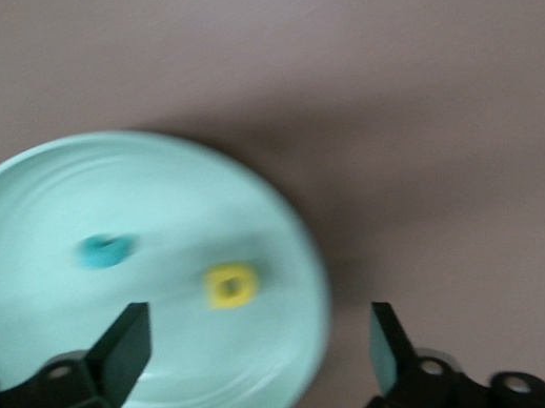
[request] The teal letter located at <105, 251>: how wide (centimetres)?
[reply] 1.7 centimetres.
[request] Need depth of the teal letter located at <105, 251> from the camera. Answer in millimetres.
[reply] 218 millimetres.
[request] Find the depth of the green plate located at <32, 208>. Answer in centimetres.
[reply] 21.2 centimetres.
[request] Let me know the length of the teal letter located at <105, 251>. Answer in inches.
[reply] 1.1 inches.
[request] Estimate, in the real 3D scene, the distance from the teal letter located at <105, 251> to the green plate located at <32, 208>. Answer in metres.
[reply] 0.044 metres.
